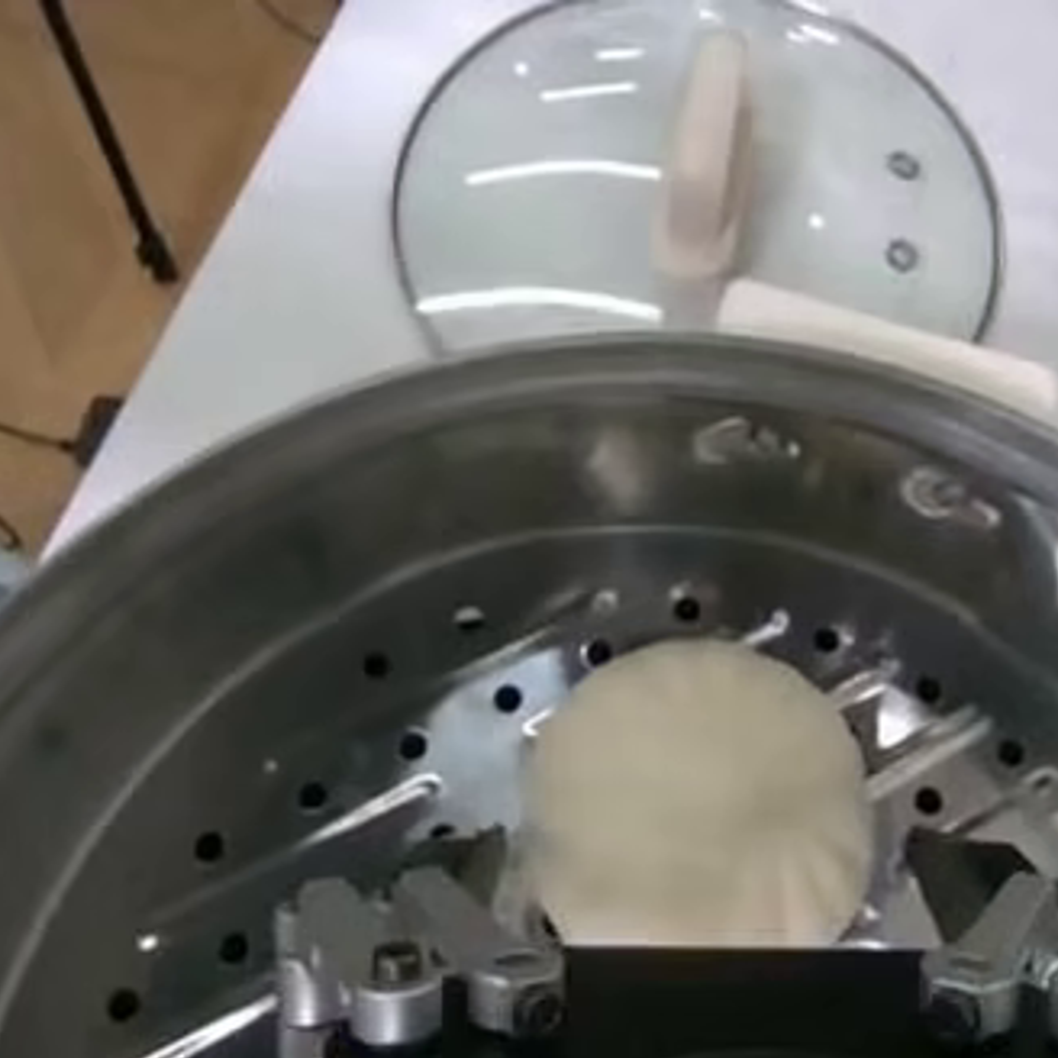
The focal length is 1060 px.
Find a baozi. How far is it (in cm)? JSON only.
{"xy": [691, 798], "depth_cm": 20.2}
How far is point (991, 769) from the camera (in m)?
0.249
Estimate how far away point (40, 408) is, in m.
1.299
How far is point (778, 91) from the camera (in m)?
0.510
